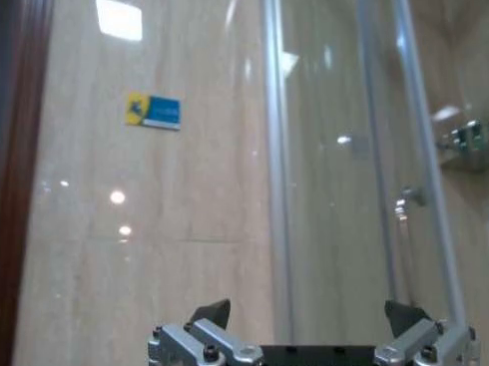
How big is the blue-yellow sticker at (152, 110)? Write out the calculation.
True size ~ 11.9 cm
Edge pixels: (126, 108), (180, 113)
Size in pixels = sqrt((180 - 126)**2 + (113 - 108)**2) = 54 px
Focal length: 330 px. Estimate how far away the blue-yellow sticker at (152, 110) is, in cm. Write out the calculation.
Distance = focal length * true size / size in pixels = 330 * 11.9 / 54 = 72.7 cm
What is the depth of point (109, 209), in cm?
67.6
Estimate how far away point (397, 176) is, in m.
0.451
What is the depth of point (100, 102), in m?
0.722
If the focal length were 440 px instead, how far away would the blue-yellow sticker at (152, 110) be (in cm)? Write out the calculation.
Distance = focal length * true size / size in pixels = 440 * 11.9 / 54 = 97.0 cm
